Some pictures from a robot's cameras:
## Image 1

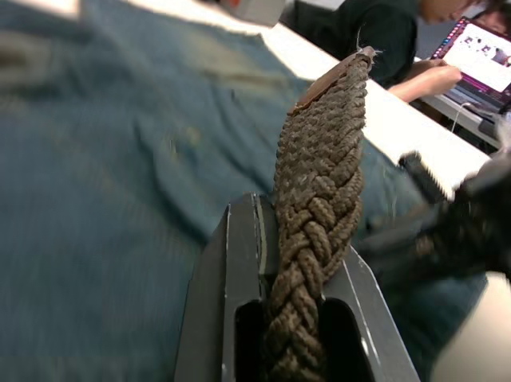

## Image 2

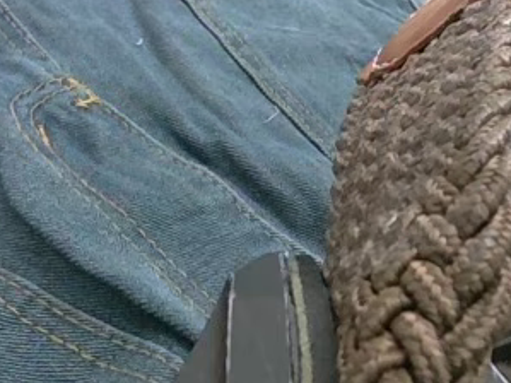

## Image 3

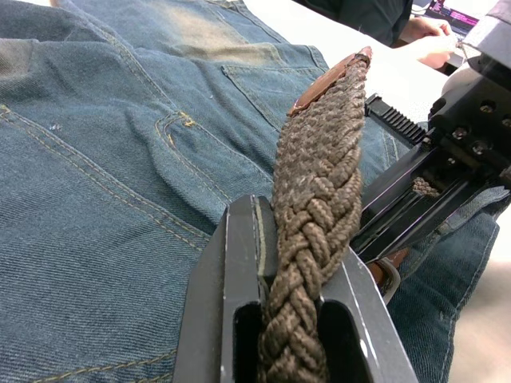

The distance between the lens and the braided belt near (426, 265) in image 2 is 6.2 cm.
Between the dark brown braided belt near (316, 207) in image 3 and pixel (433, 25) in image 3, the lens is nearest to the dark brown braided belt near (316, 207) in image 3.
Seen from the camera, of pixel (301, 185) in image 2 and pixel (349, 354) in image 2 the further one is pixel (301, 185) in image 2.
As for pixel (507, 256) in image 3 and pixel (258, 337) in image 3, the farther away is pixel (507, 256) in image 3.
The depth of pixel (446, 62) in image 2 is 8.1 cm.
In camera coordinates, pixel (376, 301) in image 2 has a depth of 6.3 cm.
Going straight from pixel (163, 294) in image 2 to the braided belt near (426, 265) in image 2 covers 14.1 cm.
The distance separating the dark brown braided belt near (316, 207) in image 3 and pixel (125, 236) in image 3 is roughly 13.7 cm.
